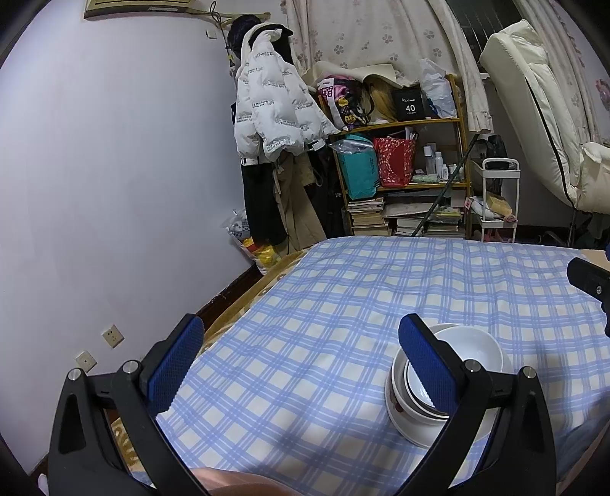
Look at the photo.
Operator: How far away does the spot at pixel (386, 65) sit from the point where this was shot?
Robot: 961 millimeters
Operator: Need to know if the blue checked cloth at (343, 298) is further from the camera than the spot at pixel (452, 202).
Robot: No
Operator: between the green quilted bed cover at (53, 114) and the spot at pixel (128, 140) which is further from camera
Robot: This image doesn't seem to have a green quilted bed cover in it.
